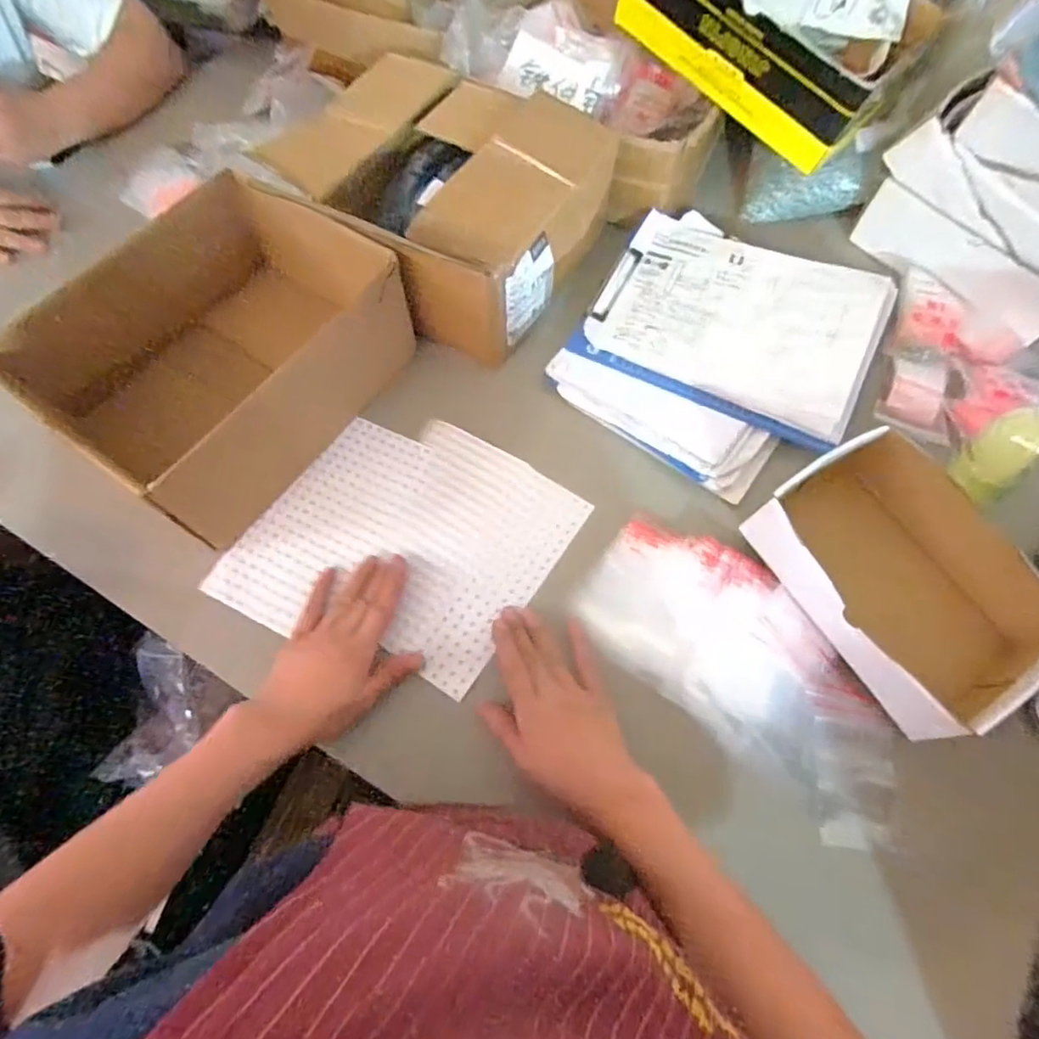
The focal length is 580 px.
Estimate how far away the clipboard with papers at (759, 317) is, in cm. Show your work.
Endpoints: (613, 269), (869, 370)
Actual size ≈ 30.8 cm
Size in the image = √((869 - 613)² + (370 - 269)²) = 275 px
Depth = focal length · actual size / size in the image = 580 · 30.8 / 275 = 65.0 cm
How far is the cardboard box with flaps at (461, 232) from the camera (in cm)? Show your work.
Endpoints: (301, 121), (514, 349)
Actual size ≈ 35.1 cm
Size in the image = √((514 - 301)² + (349 - 121)²) = 312 px
Depth = focal length · actual size / size in the image = 580 · 35.1 / 312 = 65.2 cm
